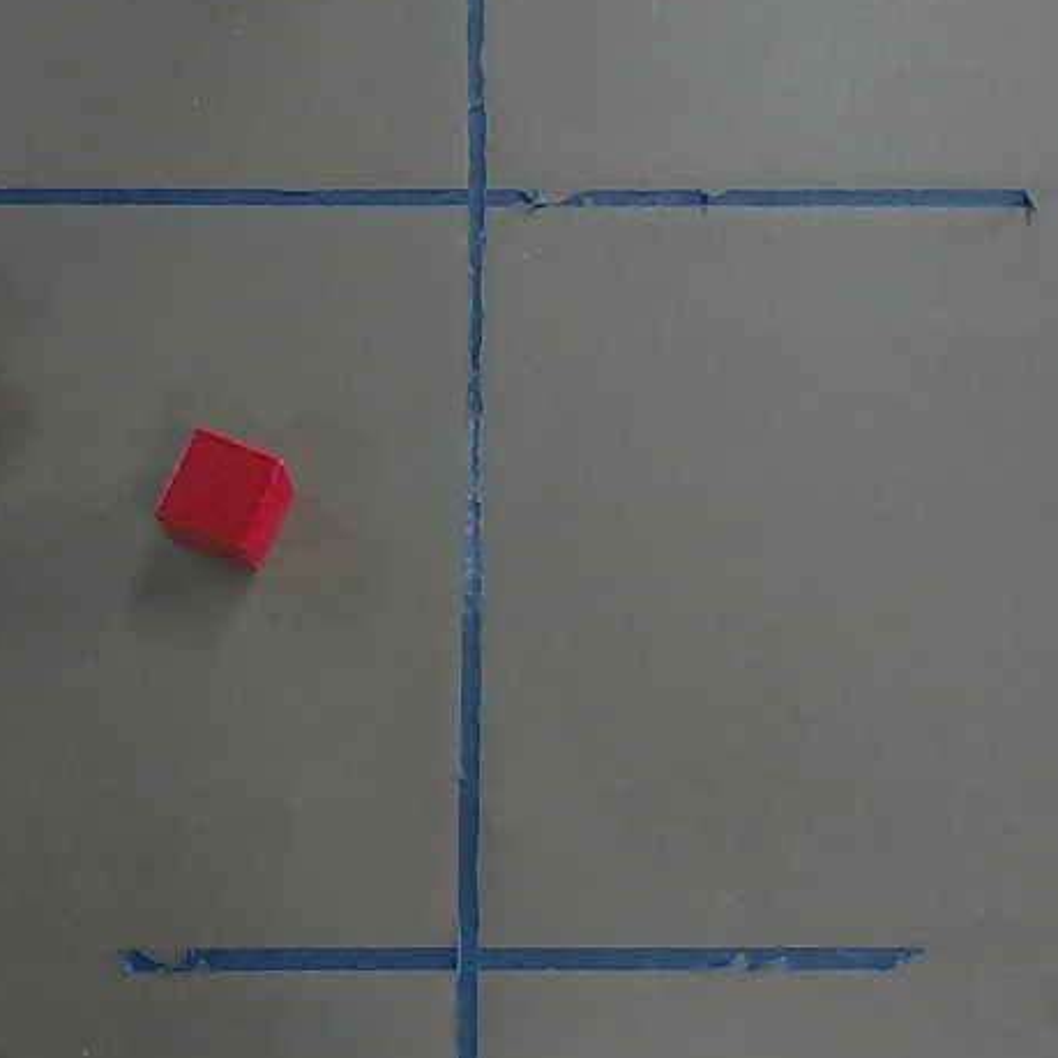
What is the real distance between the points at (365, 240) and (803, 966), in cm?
43.6
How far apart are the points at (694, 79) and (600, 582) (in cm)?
30.2
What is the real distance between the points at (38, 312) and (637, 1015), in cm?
47.3
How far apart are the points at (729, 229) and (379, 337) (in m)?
0.20
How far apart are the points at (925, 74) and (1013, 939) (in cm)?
47.2
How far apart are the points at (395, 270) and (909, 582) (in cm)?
31.8
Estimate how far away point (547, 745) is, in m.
0.79
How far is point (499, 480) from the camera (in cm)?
84.2
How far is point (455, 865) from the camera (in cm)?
77.2
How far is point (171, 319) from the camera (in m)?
0.87
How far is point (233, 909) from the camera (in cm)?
76.3
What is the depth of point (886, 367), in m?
0.86
